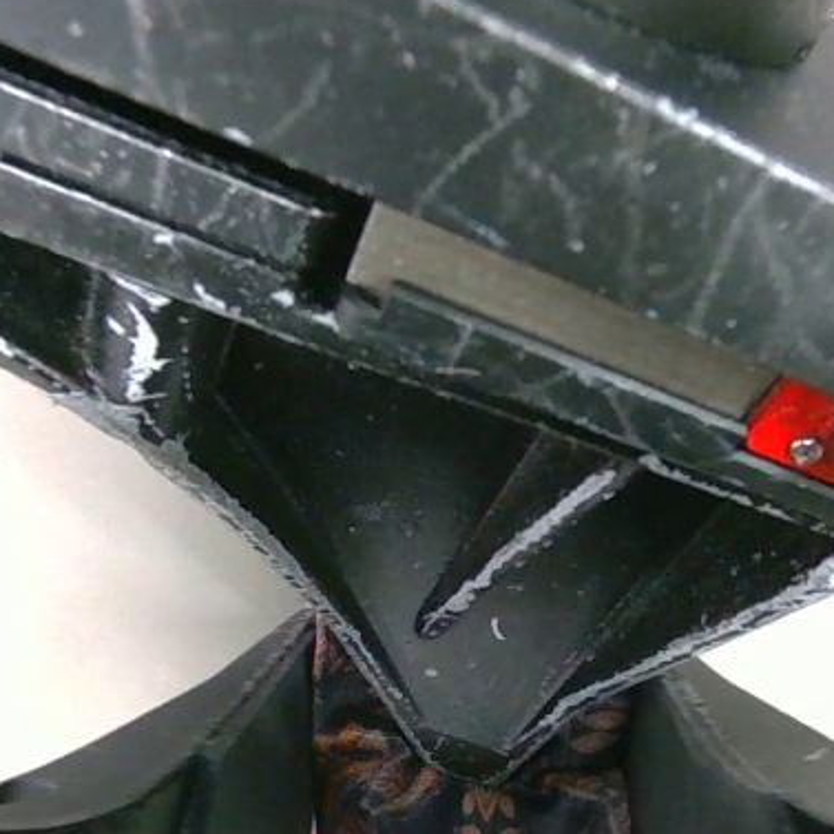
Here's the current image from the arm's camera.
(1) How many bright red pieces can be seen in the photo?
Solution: Just one
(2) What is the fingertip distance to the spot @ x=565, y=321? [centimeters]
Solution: 10.0 cm
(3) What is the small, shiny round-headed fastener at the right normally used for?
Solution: It is a screw, used to hold parts together.
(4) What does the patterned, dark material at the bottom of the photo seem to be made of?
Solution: Fabric
